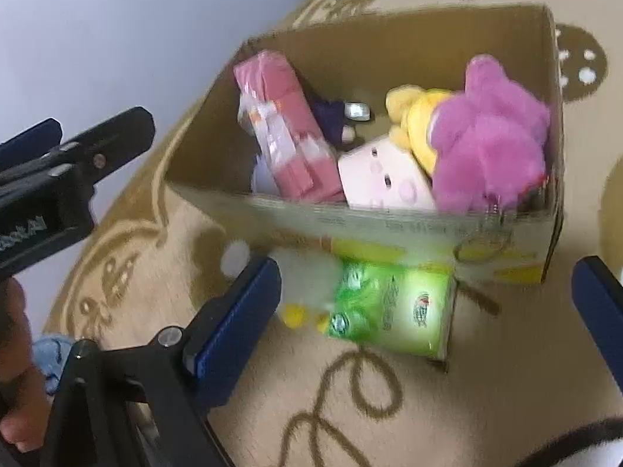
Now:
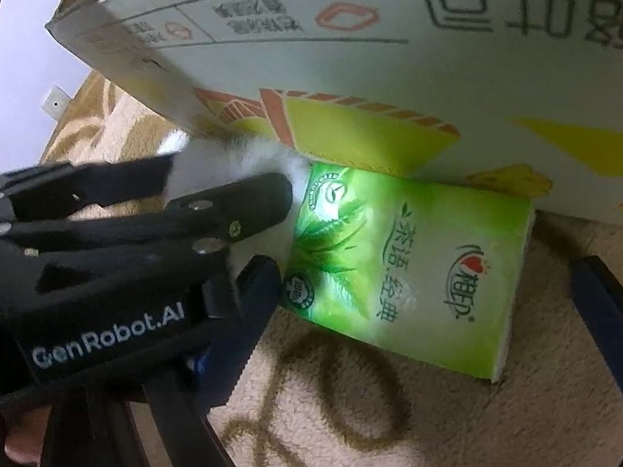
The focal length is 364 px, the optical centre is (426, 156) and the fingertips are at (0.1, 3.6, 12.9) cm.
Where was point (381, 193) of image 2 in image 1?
[381, 273]
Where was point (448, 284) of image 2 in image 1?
[414, 311]
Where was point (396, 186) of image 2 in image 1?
[387, 269]
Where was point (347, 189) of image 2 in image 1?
[363, 272]
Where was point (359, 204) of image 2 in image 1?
[370, 279]
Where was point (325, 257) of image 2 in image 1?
[354, 304]
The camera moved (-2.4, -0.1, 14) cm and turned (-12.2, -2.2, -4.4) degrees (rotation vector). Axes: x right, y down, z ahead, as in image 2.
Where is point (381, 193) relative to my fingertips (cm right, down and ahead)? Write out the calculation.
Same point in image 1: (381, 273)
Lens distortion: too large to triangulate
Estimated depth ≈ 11.0 cm
Right of the camera = (x − centre x) × depth / focal length = (381 − 426) × 11.0 / 364 = -1.4 cm
Down from the camera = (y − centre y) × depth / focal length = (193 − 156) × 11.0 / 364 = 1.1 cm
From the fingertips = (right, down, depth) − fingertips = (-1.4, 1.1, 11.0) − (0.1, 3.6, 12.9) = (-1.5, -2.5, -1.9) cm
Between the fingers? no
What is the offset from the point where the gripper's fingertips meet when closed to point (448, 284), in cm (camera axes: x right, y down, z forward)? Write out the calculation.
Same point in image 1: (414, 311)
Lens distortion: too large to triangulate
Estimated depth ≈ 9.8 cm
Right of the camera ≈ 0.6 cm
Down from the camera ≈ 3.6 cm
From the fingertips = (right, down, depth) − fingertips = (0.6, 3.6, 9.8) − (0.1, 3.6, 12.9) = (0.5, 0.0, -3.1) cm
Between the fingers? maybe
